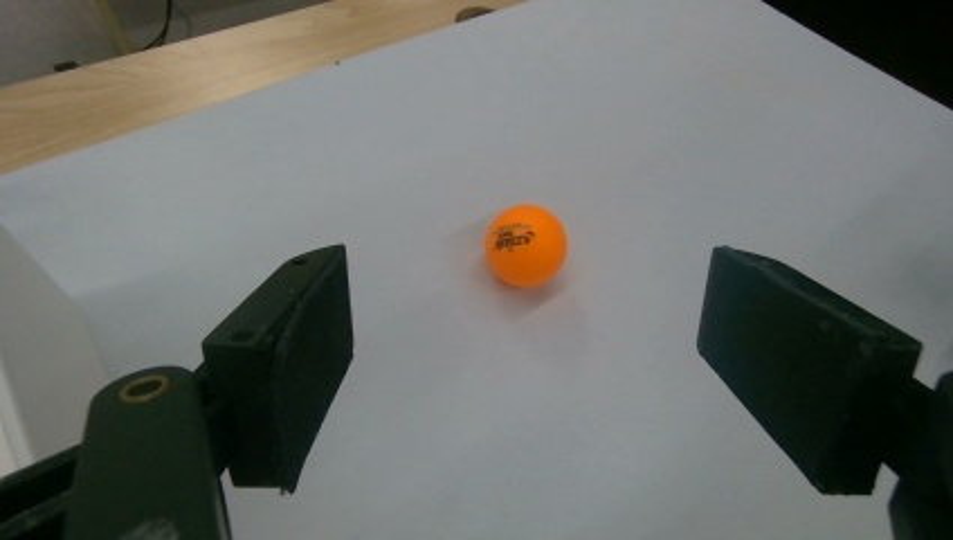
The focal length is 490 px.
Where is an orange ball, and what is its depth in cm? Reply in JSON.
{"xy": [524, 244], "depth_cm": 22.2}
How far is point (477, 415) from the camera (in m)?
0.212
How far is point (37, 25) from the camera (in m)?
1.220
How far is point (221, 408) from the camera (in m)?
0.067
